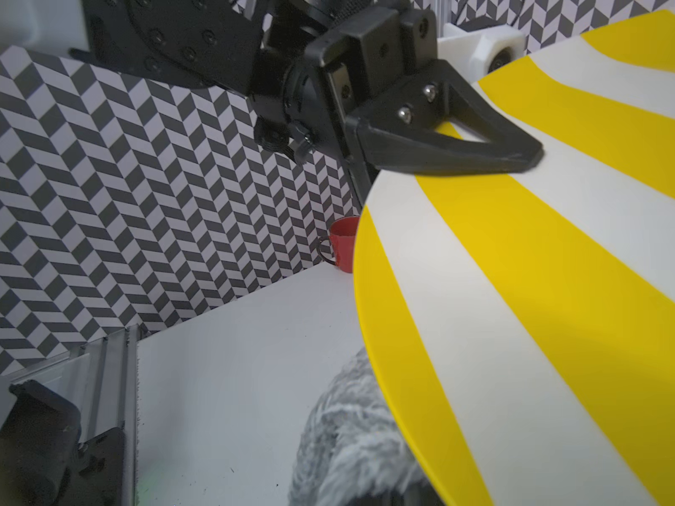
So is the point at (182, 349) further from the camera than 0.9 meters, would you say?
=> no
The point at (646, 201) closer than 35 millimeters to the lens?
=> no
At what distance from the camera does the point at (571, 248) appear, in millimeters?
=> approx. 77 millimeters
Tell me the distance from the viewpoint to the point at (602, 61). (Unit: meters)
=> approx. 0.122 meters
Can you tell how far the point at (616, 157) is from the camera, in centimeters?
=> approx. 9.0 centimeters
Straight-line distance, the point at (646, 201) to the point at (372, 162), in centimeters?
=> approx. 10.2 centimeters
